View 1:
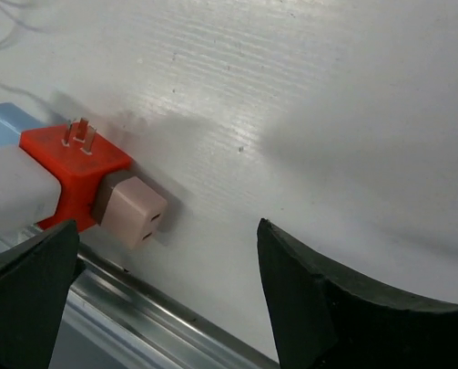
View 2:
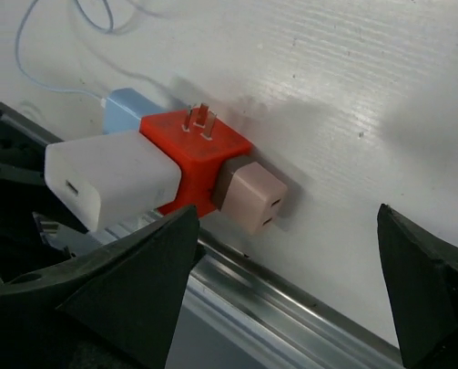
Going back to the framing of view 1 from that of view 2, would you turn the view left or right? right
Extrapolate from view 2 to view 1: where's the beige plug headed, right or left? left
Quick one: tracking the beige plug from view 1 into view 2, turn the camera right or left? right
